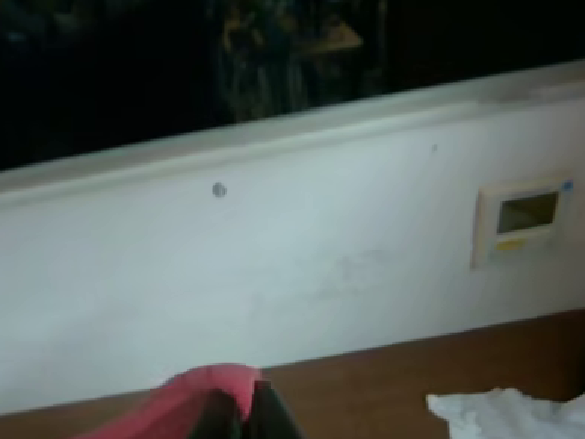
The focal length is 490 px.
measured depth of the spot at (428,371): 30.0 inches
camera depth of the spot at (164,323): 28.1 inches
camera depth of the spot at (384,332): 31.5 inches
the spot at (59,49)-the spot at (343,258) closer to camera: the spot at (59,49)
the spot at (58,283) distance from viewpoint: 25.4 inches
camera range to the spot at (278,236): 26.4 inches
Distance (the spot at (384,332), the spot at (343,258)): 6.8 inches
